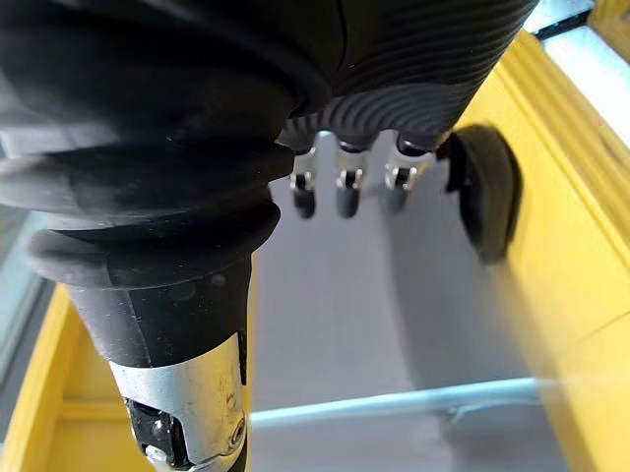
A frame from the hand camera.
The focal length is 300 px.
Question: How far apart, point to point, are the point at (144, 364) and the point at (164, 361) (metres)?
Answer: 0.005

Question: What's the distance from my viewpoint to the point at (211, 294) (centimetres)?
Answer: 6.9

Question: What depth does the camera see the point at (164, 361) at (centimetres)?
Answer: 7.4

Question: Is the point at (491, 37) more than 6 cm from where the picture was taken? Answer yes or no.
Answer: yes

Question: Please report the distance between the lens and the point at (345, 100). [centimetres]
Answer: 8.9

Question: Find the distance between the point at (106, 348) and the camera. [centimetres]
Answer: 7.2

